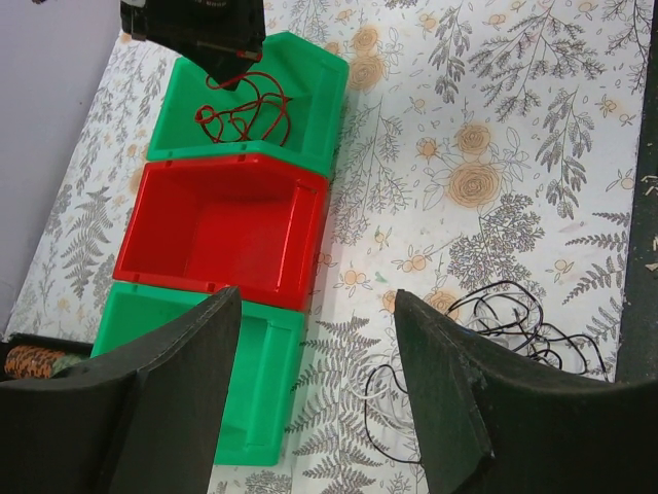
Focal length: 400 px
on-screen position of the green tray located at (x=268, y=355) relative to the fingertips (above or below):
below
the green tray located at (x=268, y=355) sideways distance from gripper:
0.040 meters to the left
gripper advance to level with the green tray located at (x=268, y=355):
0.059 meters
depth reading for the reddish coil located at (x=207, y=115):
0.445 meters
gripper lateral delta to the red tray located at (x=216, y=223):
0.114 meters to the left
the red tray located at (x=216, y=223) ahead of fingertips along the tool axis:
0.222 meters
